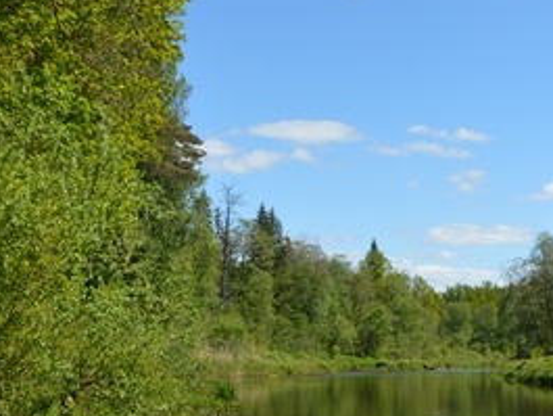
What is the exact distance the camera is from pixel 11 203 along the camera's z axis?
1322cm

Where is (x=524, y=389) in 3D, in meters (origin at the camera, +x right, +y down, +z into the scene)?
(14.53, 10.65, 58.01)

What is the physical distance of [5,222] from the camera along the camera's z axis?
13.2 m

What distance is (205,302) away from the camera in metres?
51.2

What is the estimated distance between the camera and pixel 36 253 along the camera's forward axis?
43.8 ft

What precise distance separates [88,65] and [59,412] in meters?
10.9

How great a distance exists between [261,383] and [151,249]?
3394 cm

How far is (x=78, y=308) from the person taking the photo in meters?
14.0

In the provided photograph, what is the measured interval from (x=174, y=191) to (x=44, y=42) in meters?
19.7

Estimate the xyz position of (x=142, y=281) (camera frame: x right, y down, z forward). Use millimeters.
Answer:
(-2466, 1391, 19463)

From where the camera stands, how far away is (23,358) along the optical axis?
1309 centimetres

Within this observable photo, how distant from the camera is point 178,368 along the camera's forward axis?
24.8 meters

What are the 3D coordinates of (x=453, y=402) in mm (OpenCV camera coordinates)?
(8692, 9532, 48896)

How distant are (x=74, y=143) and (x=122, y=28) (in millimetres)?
7686

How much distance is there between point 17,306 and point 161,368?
6165mm

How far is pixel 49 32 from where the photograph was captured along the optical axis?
21877 mm

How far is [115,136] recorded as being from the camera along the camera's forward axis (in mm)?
20991
